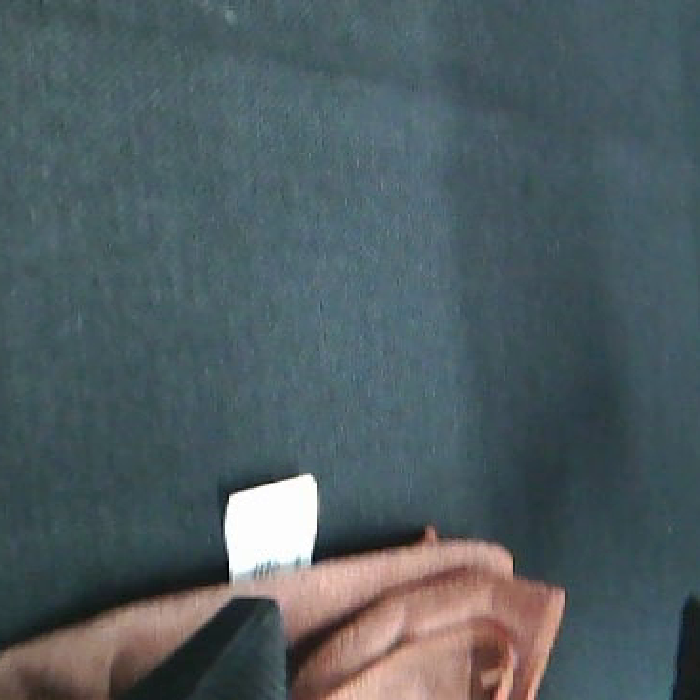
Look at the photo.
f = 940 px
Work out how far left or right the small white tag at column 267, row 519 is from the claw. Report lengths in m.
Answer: 0.055 m to the left or so.
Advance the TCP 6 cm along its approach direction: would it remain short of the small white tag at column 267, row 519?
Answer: yep
